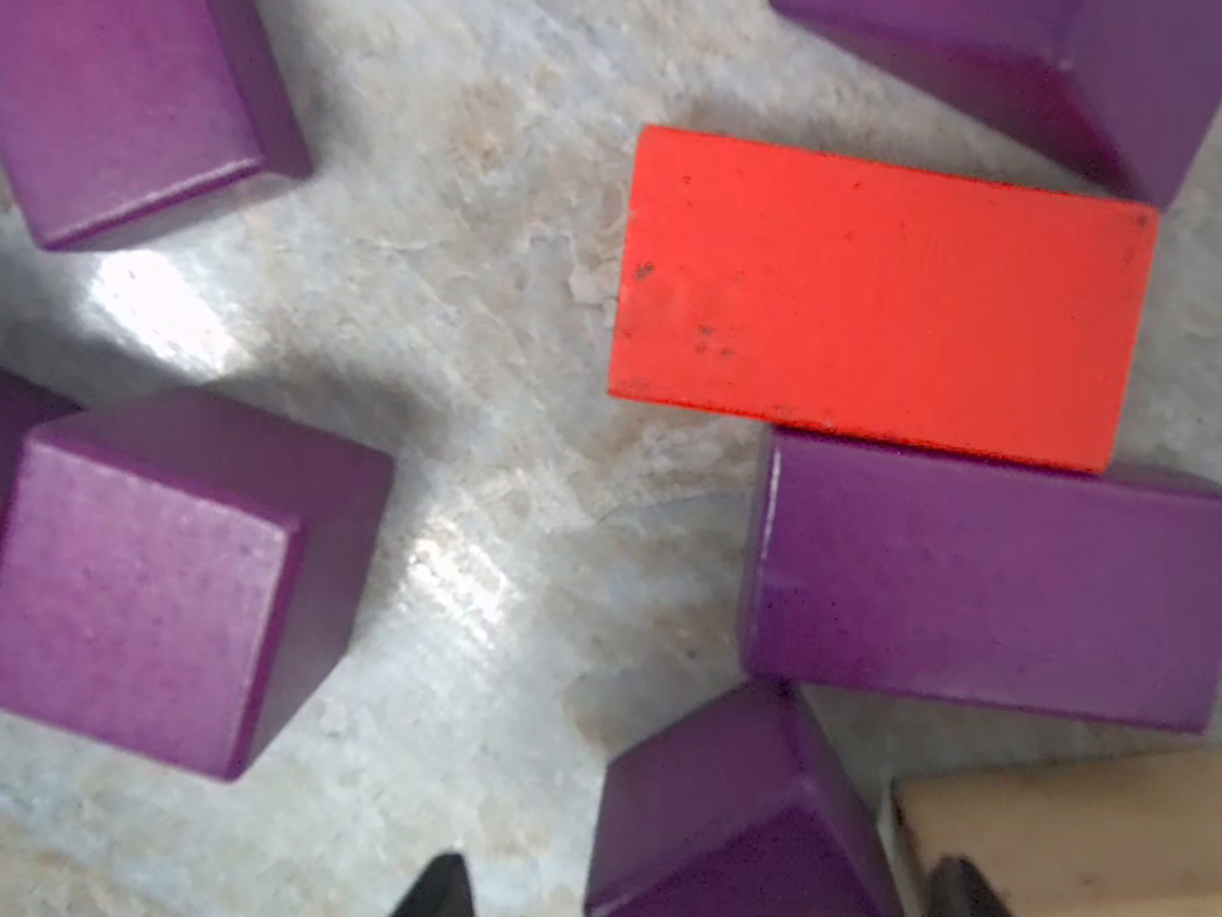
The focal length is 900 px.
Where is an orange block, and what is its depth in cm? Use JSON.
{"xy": [843, 296], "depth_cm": 10.3}
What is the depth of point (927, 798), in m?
0.123
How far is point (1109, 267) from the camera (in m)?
0.102
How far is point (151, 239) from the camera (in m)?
0.110
